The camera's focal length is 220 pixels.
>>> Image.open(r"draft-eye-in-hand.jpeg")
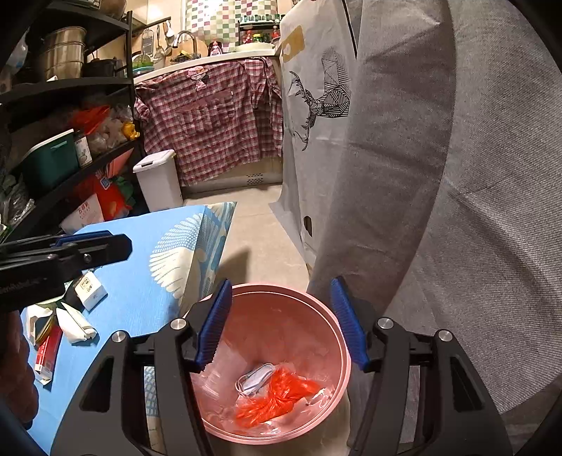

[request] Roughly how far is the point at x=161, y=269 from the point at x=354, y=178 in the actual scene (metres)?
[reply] 0.326
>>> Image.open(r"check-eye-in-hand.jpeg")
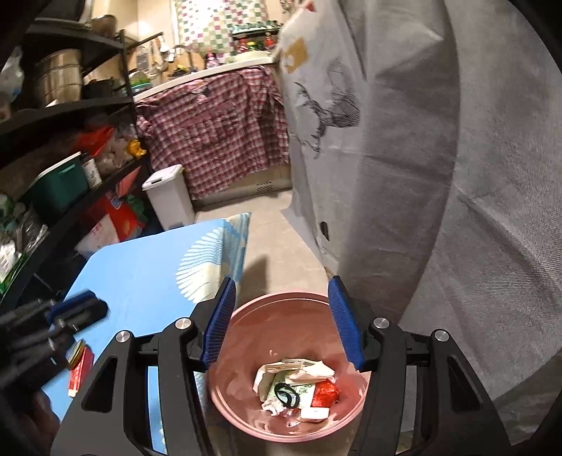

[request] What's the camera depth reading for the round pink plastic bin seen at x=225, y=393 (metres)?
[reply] 0.239
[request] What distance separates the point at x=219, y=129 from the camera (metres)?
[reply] 1.031
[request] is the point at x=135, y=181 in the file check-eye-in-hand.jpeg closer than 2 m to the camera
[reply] Yes.
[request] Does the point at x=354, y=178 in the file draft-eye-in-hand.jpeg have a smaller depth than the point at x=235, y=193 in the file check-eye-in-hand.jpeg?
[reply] Yes.
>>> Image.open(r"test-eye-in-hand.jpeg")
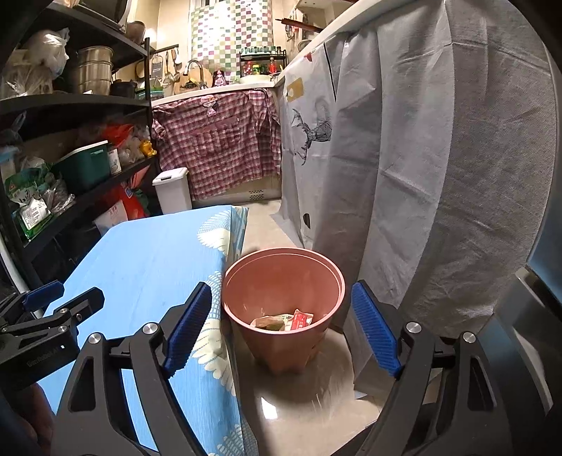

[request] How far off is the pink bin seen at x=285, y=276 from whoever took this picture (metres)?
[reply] 0.539
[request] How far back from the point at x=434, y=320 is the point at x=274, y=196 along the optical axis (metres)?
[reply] 1.322
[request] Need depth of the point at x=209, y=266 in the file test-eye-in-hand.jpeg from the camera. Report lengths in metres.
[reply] 0.410
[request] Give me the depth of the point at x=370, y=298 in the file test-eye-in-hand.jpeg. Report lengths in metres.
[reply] 0.097
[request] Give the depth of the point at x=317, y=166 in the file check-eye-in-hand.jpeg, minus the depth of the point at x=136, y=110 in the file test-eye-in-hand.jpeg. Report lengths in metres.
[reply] -0.495
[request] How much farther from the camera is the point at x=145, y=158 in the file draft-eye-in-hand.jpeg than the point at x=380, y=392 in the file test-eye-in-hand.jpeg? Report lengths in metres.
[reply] 0.589
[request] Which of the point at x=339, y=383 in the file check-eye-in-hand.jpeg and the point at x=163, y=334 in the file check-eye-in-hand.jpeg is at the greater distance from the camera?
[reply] point at x=339, y=383 in the file check-eye-in-hand.jpeg
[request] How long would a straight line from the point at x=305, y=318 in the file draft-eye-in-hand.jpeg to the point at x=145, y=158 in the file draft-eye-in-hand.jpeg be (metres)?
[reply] 1.108
